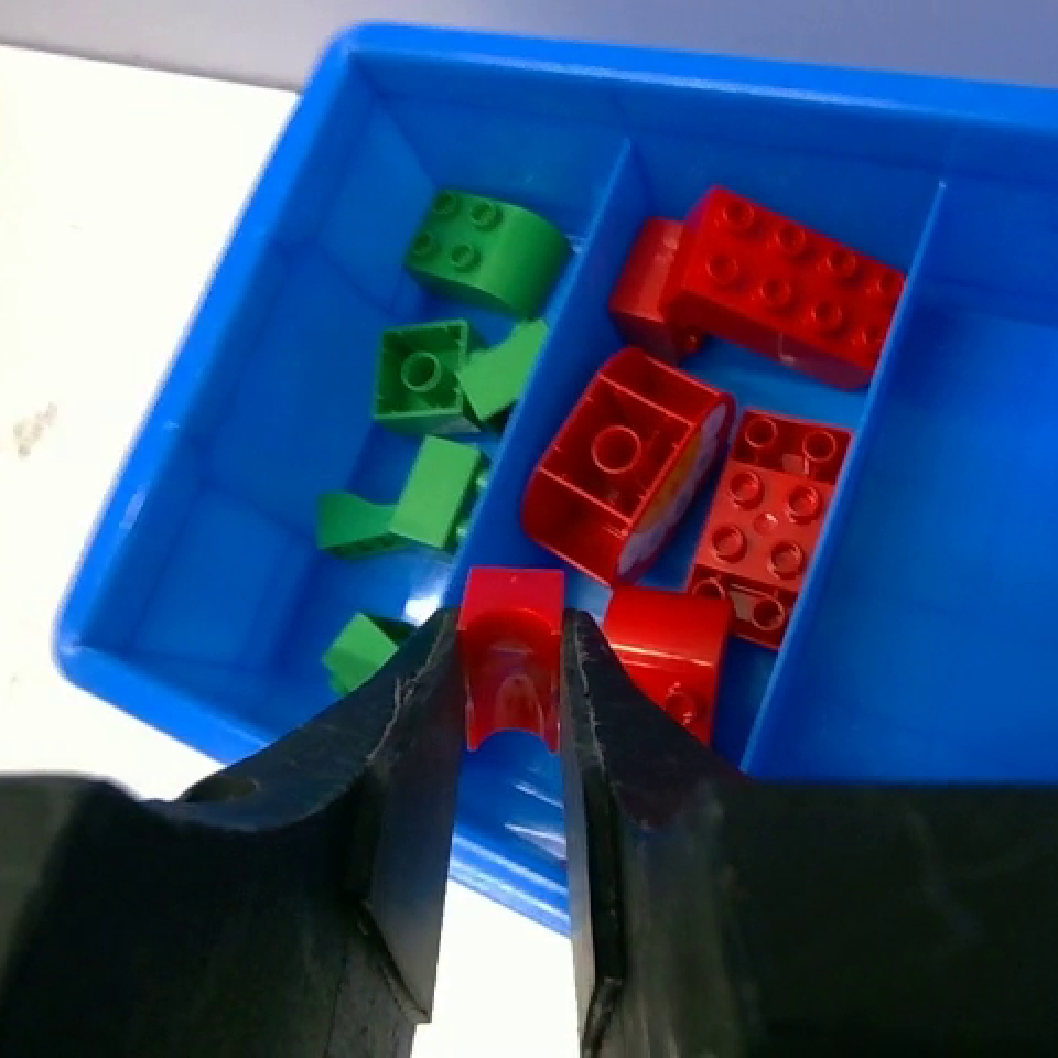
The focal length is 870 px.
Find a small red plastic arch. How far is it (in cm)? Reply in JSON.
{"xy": [514, 653], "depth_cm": 14.4}
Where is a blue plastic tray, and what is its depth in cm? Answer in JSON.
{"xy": [181, 499], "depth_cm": 23.7}
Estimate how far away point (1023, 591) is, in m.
0.233
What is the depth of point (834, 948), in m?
0.030
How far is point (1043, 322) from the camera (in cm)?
24.5
